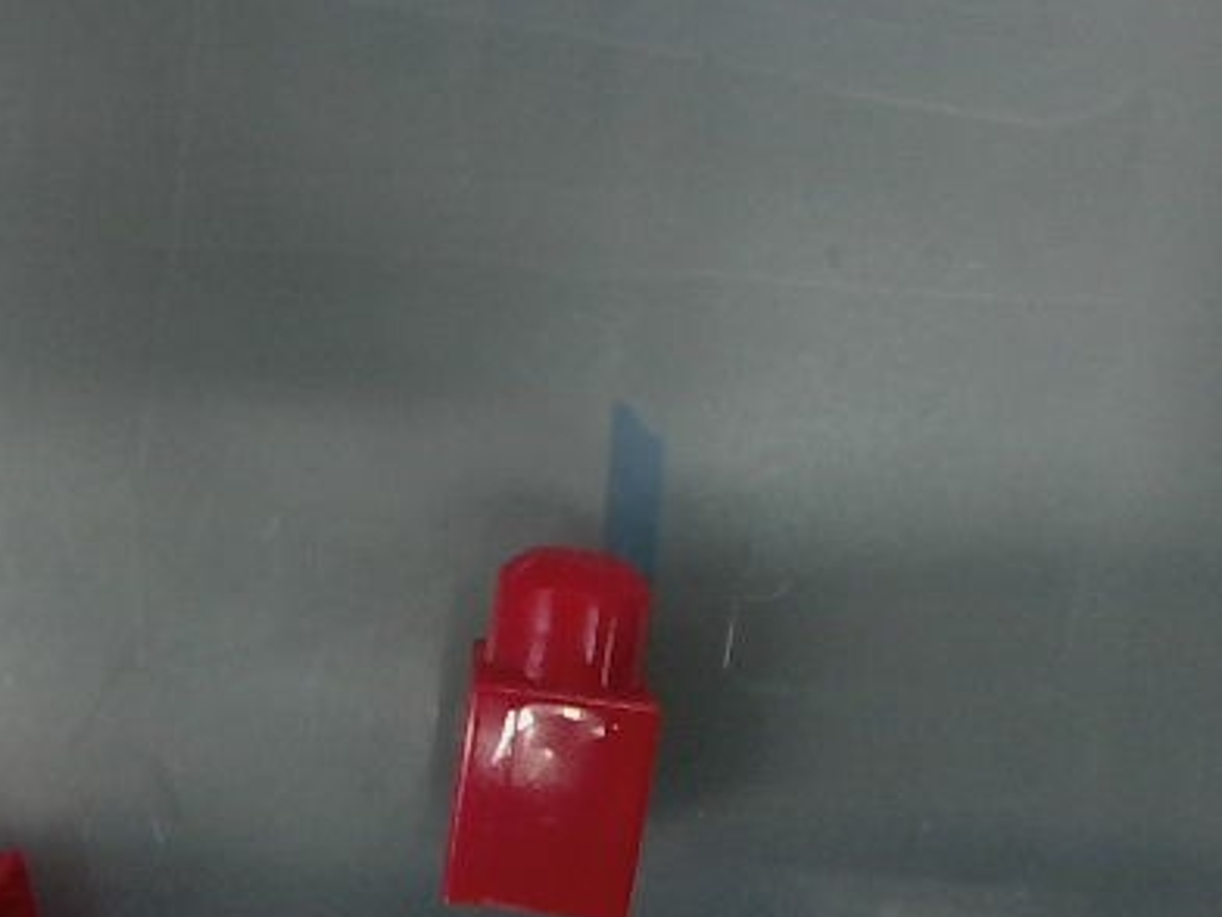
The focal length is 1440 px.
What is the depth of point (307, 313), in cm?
25.8
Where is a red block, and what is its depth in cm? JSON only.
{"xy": [553, 800], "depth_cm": 23.7}
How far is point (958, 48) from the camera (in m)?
0.259
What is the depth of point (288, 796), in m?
0.268
